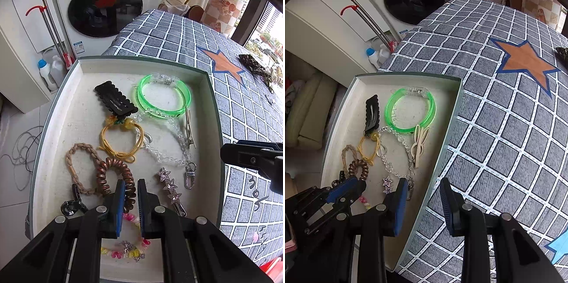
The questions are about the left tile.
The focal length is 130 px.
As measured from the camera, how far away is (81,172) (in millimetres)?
145

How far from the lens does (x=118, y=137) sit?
0.162 meters

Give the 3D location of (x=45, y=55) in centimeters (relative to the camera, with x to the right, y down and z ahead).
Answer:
(-70.7, -67.5, 66.5)

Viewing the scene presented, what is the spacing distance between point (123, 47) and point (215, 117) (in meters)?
0.217

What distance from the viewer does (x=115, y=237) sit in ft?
0.202

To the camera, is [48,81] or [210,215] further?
[48,81]

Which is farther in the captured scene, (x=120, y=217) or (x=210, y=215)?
(x=210, y=215)

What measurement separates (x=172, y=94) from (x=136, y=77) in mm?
64

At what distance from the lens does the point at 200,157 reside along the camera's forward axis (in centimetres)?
16.4

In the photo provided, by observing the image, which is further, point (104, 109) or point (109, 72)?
point (109, 72)

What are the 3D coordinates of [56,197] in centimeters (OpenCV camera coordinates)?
(-10.6, 7.0, 13.3)

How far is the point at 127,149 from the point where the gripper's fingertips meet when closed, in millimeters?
44

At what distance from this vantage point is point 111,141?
0.160 m

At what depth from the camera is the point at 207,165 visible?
0.157m

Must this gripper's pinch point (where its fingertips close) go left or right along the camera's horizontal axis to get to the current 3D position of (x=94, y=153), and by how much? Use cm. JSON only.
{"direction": "left", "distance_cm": 4.5}

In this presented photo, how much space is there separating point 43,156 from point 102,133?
78mm

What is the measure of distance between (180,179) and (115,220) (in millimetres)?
105

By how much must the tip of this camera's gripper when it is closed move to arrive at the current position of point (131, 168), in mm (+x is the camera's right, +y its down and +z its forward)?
(-1, -11, 23)

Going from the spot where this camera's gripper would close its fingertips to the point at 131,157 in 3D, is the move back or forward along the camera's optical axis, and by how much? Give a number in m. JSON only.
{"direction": "forward", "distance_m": 0.027}

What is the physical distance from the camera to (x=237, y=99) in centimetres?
21.7

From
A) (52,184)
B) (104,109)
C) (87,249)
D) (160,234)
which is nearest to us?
(87,249)

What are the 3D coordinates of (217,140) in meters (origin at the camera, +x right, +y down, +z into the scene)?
(0.094, -0.002, 0.146)

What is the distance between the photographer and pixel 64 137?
0.159 meters

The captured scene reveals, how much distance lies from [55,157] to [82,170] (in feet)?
0.149

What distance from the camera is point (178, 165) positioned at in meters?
0.158

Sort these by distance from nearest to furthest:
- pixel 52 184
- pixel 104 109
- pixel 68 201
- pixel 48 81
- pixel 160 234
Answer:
1. pixel 160 234
2. pixel 68 201
3. pixel 52 184
4. pixel 104 109
5. pixel 48 81

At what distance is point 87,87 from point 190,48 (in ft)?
0.868
